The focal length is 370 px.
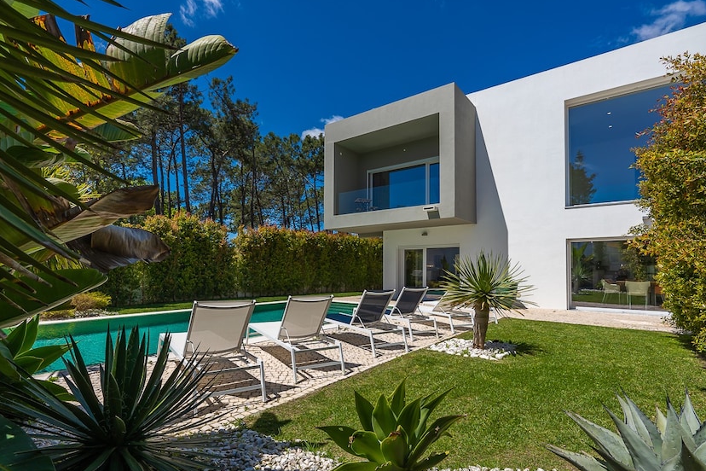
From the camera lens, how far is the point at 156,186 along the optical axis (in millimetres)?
1146

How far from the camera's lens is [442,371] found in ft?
18.8

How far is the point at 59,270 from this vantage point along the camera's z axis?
1638 mm

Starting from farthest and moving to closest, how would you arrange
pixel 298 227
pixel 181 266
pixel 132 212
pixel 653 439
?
pixel 298 227, pixel 181 266, pixel 653 439, pixel 132 212

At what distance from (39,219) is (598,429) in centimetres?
284

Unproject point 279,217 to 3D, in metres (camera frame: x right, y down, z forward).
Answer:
(-7.19, -1.55, 36.18)

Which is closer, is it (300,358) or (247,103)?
(300,358)

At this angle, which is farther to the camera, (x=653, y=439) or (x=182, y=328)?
(x=182, y=328)

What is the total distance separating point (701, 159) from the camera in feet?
17.3

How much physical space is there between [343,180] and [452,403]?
14.1 meters

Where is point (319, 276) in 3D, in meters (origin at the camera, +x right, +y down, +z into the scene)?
(-1.91, 2.38, 20.60)

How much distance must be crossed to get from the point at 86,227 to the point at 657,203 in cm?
876

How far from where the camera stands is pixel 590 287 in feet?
41.4

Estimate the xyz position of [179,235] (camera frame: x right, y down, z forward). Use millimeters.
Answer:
(-7262, 78, 15561)

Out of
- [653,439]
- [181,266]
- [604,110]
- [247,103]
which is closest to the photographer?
[653,439]

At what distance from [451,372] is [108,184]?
2276 cm

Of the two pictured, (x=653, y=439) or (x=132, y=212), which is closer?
(x=132, y=212)

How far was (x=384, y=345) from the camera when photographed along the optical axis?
299 inches

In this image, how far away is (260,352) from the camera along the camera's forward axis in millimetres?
6933

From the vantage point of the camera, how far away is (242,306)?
200 inches

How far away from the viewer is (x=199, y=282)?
15.9 meters

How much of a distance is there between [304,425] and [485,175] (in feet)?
43.1

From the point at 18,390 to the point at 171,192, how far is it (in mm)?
29897
